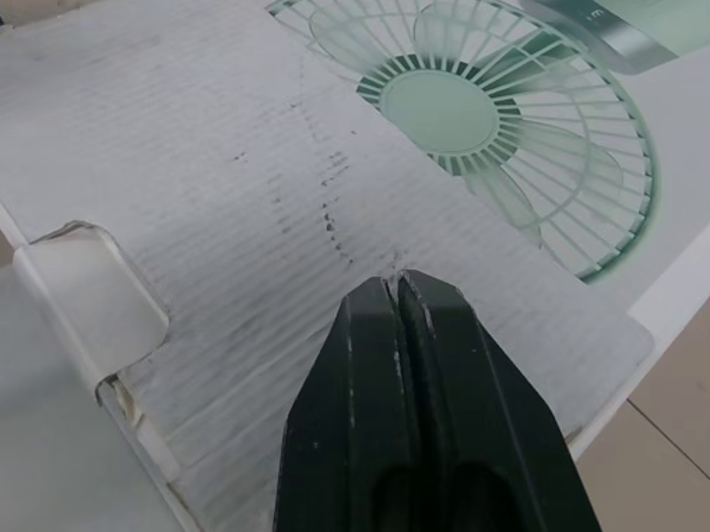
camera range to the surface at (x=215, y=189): 0.12 m
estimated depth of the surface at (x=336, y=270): 0.11 m
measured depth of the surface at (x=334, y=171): 0.13 m
